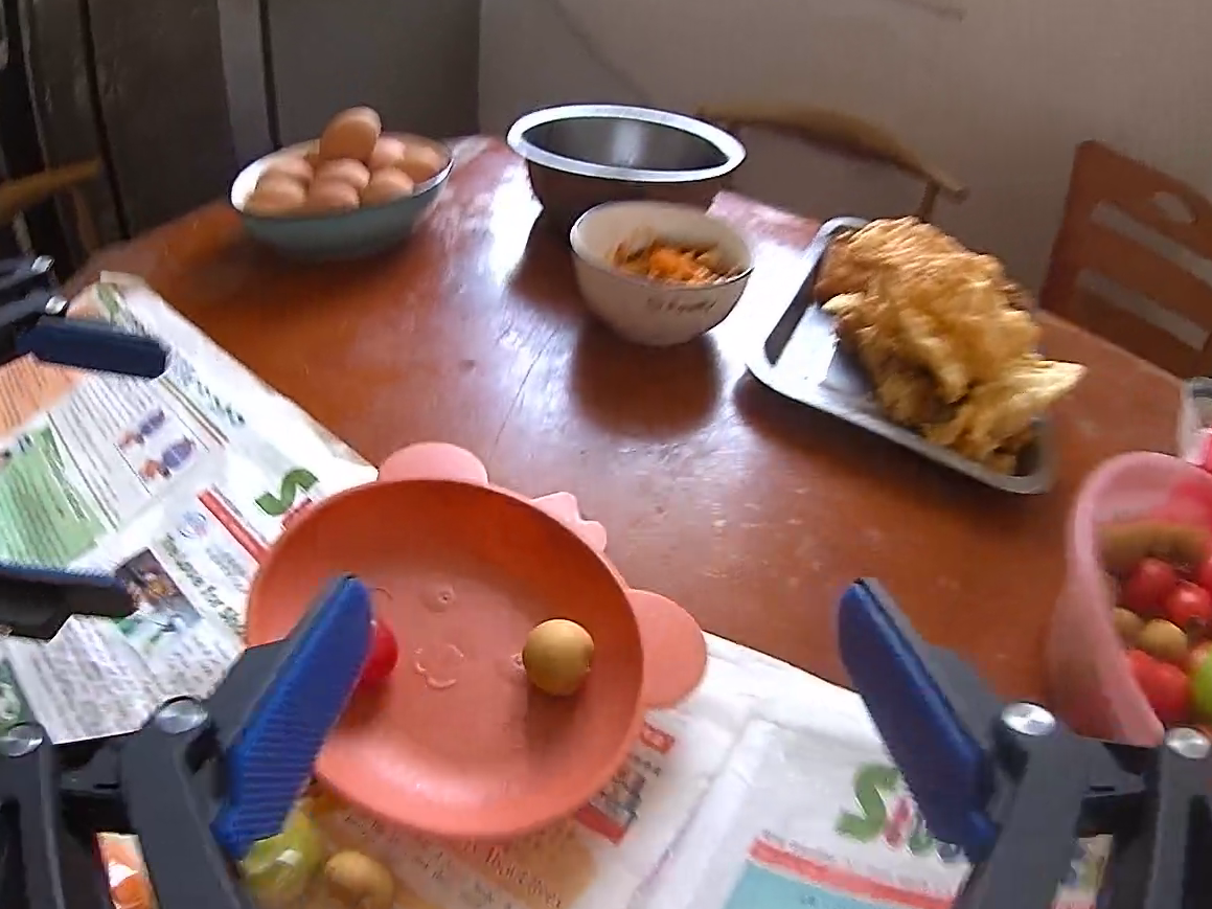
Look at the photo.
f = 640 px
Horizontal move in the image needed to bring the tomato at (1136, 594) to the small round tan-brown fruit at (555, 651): left.
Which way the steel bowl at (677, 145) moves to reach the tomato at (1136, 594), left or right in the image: right.
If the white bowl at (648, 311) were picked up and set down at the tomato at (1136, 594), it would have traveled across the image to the right.
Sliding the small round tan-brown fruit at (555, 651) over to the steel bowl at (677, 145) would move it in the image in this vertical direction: up.
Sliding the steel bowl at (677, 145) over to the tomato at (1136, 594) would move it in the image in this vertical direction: down.
